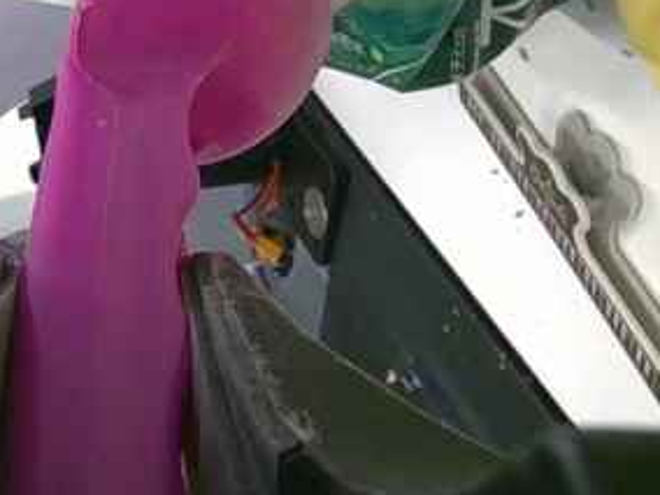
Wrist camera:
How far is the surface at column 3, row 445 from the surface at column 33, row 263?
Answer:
~2.4 centimetres
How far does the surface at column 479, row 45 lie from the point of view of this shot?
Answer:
~32.8 centimetres
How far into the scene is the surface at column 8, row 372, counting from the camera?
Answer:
~11.2 centimetres
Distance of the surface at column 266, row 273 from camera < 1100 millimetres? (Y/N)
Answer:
Y
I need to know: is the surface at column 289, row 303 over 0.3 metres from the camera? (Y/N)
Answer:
Y
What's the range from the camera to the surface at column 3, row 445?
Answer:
~10.5 centimetres
